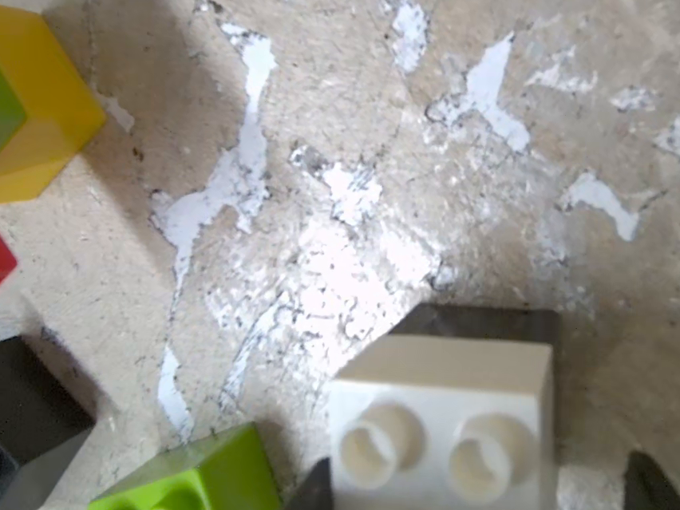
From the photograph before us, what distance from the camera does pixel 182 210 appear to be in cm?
14.4

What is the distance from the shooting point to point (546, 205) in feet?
0.339

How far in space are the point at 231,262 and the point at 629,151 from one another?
0.308ft

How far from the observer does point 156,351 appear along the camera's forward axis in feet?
0.507

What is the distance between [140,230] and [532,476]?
0.111 meters

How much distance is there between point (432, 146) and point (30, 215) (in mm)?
111

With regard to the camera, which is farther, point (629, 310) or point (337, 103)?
point (337, 103)

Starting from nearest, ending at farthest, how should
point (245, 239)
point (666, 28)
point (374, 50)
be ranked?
point (666, 28) → point (374, 50) → point (245, 239)

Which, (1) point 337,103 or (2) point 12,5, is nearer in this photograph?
(1) point 337,103

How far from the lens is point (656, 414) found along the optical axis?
10.1 cm

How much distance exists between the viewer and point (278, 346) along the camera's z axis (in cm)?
13.8

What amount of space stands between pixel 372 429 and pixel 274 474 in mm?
70

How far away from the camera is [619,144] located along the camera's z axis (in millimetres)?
94

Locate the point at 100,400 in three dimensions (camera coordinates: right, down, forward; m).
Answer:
(-0.058, 0.033, 0.165)

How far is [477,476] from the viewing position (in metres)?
0.077

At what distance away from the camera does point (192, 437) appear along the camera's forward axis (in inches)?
6.07

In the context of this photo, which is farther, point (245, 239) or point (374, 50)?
point (245, 239)

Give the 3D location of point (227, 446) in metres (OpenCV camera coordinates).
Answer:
(-0.023, 0.039, 0.137)

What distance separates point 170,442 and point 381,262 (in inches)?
2.88

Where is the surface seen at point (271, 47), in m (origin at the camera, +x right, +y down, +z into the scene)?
(-0.015, -0.044, 0.125)

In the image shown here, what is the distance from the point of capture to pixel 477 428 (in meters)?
0.076

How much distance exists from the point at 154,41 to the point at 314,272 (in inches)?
2.55

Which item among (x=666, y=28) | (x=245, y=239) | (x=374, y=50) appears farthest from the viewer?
(x=245, y=239)
